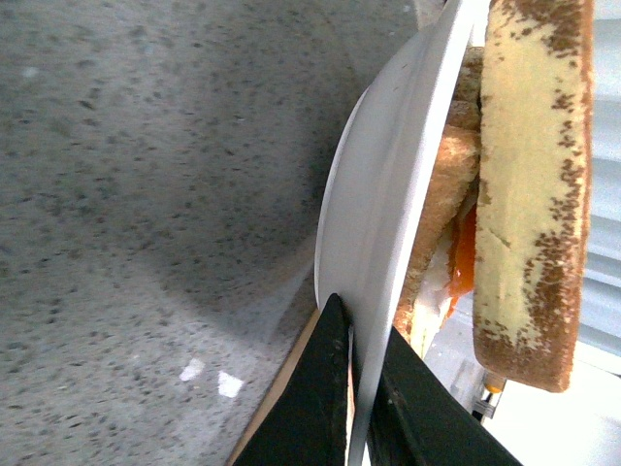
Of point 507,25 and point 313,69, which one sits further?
point 313,69

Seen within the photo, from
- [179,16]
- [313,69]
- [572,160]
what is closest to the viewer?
[572,160]

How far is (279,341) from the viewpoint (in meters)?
0.19

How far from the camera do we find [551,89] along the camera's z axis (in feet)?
0.26

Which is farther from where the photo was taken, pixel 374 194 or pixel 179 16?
pixel 179 16

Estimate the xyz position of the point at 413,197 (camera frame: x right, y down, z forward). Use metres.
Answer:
(0.017, -0.007, 0.065)

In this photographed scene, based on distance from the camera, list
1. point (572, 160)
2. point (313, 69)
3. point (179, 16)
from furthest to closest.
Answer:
point (313, 69)
point (179, 16)
point (572, 160)

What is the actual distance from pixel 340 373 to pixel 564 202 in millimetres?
59

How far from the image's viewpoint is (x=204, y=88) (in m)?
0.12

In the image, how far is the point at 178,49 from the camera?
10.7cm

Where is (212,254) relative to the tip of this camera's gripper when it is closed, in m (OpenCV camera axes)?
(-0.045, -0.013, 0.037)

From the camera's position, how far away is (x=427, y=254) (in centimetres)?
10.9

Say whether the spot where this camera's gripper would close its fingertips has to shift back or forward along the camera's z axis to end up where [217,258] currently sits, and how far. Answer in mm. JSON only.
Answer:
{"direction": "forward", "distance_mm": 40}

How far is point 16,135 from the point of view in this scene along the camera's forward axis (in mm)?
82

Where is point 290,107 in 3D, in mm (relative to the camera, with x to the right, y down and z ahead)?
(-8, -51, 151)

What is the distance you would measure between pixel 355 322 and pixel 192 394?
4.03 inches

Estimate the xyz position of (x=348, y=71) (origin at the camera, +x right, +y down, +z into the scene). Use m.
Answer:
(0.018, -0.076, 0.175)

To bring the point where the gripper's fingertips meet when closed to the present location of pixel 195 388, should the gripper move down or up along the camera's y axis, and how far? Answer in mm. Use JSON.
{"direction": "down", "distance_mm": 41}

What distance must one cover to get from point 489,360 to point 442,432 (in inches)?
1.87

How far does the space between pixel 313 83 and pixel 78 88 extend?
93 mm

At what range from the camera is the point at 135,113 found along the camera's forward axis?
0.10 metres

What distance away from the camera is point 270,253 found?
166 mm

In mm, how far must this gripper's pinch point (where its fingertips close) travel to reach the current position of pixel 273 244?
71

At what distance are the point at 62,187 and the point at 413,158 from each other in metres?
0.08

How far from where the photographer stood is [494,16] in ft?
0.28

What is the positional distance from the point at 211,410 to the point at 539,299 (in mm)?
136
